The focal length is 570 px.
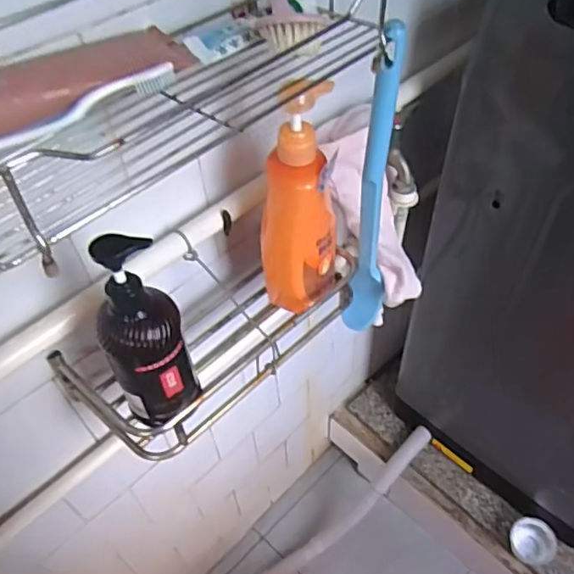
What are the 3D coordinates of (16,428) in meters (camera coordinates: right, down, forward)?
(-0.280, 0.148, 0.606)

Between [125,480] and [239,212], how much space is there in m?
0.425

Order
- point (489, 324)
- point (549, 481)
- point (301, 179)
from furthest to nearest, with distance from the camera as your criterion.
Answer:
1. point (549, 481)
2. point (489, 324)
3. point (301, 179)

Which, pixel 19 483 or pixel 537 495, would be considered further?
pixel 537 495

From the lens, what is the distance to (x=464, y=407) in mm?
1085

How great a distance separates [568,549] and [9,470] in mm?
1055

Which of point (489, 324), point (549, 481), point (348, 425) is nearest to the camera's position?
point (489, 324)

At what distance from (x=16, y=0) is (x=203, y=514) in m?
0.909

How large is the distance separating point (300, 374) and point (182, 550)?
1.348ft

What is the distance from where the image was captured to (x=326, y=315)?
65.4 centimetres

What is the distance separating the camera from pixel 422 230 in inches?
34.81

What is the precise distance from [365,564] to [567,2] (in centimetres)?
111.5

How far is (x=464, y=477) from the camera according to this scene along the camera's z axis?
119.4cm

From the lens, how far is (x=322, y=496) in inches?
53.38

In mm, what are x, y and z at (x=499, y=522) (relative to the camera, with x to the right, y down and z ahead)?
(434, 481, 1108)

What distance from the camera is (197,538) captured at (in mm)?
1111

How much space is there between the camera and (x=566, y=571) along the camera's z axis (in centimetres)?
109.2

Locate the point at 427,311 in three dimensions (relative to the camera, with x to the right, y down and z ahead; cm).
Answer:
(25.1, 4.4, 100.3)

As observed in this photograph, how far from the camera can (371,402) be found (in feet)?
4.263

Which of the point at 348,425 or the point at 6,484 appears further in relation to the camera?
the point at 348,425

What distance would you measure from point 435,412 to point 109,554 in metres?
0.668

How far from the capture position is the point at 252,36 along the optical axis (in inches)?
18.65
